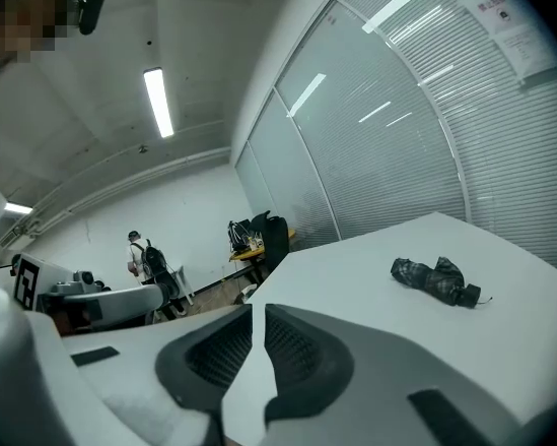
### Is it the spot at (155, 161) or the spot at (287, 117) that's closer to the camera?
spot at (287, 117)

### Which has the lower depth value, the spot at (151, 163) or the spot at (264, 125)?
spot at (264, 125)

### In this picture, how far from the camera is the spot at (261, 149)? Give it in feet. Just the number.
6.8

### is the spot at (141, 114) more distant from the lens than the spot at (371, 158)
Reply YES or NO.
YES

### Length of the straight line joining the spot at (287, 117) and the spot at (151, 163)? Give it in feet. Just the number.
9.3

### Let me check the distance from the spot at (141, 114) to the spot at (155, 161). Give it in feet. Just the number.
3.3

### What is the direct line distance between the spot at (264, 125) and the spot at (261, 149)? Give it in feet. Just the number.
1.2

